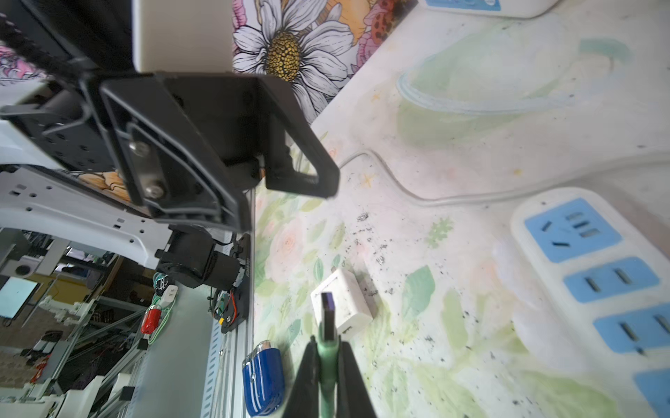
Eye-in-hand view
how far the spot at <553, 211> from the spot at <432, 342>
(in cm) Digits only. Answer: 13.0
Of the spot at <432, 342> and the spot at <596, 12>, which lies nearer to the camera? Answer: spot at <432, 342>
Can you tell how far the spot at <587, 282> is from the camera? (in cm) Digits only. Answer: 13.8
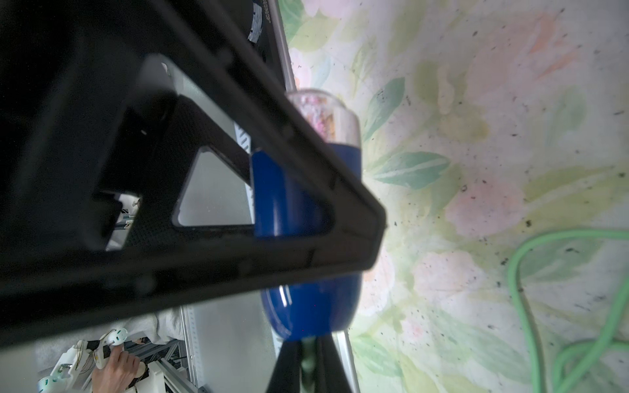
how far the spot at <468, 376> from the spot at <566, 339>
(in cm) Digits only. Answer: 6.0
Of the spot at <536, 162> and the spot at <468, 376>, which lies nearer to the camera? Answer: spot at <536, 162>
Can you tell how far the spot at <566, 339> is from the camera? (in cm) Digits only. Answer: 11.7
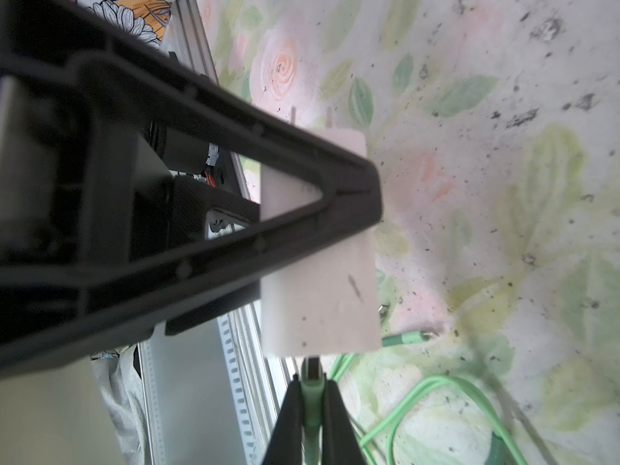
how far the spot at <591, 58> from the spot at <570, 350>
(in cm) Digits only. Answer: 11.8
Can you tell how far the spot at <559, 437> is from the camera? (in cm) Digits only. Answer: 11.5
